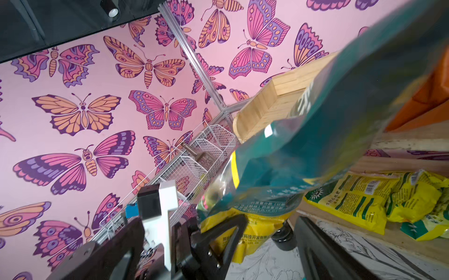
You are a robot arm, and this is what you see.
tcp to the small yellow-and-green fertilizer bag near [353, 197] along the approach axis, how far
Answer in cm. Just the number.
17.7
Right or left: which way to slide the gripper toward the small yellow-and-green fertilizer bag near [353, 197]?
right
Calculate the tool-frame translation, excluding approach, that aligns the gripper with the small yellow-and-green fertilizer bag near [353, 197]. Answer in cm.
27.0 right and 16.1 down
